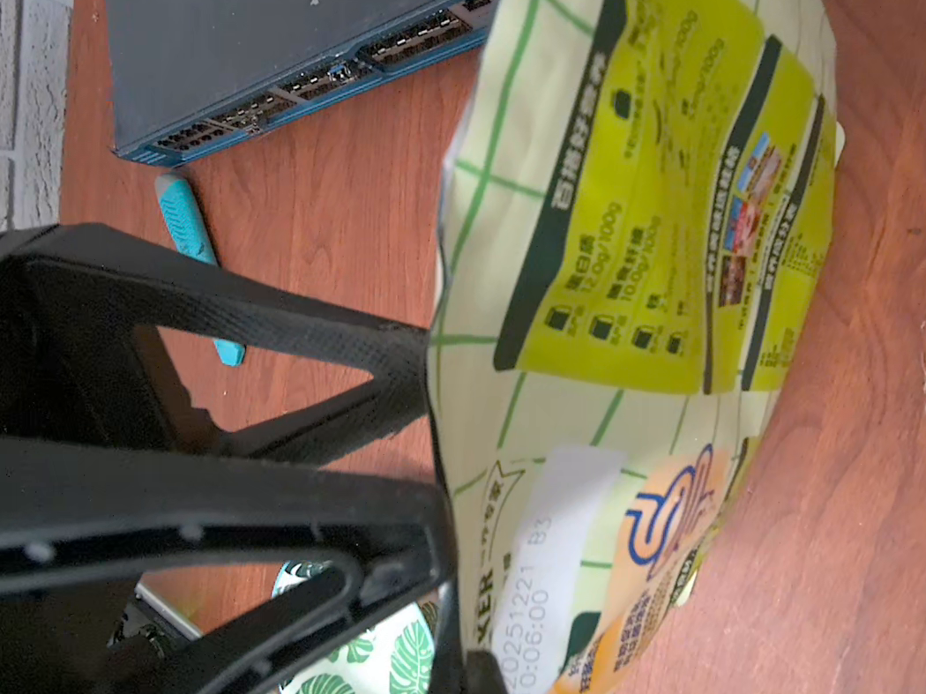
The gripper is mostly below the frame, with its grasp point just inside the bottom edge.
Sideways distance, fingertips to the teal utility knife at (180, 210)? 0.225 meters to the left
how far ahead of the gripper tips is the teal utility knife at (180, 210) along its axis about 0.386 meters
